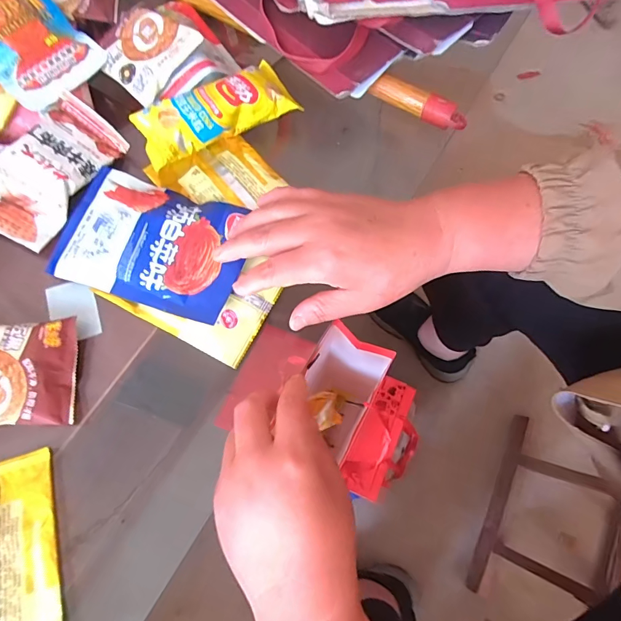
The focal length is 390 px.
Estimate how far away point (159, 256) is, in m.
0.342
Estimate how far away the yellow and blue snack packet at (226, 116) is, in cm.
38.5
